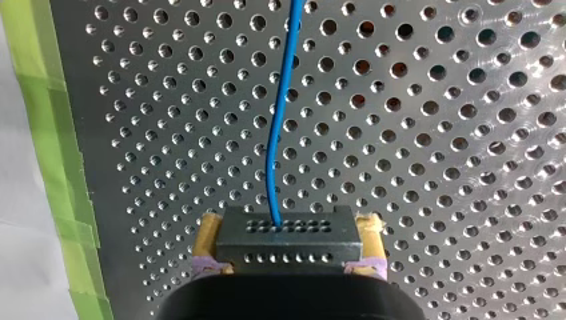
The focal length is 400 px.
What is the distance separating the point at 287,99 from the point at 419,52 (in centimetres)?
7.9

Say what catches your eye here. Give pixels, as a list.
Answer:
- blue cable [275, 132]
- black connector [290, 243]

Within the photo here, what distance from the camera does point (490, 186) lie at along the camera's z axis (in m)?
0.243

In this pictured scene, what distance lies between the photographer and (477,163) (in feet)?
0.784

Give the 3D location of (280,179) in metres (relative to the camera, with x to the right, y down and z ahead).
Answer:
(-0.003, 0.006, 0.276)

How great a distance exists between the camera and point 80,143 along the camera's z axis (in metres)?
0.303

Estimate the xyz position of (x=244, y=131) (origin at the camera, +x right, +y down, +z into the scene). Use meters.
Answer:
(-0.026, -0.027, 0.267)

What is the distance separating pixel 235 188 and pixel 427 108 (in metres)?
0.140

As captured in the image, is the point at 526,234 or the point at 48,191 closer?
the point at 526,234

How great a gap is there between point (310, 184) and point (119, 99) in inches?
5.61

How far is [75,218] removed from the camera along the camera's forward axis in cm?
34.6

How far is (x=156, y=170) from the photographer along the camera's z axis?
297mm

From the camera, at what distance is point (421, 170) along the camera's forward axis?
0.821ft

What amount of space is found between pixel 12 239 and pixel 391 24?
1.280 ft

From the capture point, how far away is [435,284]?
11.48 inches

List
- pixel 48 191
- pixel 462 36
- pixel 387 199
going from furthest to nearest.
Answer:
pixel 48 191 > pixel 387 199 > pixel 462 36

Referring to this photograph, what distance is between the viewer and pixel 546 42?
19.9 centimetres
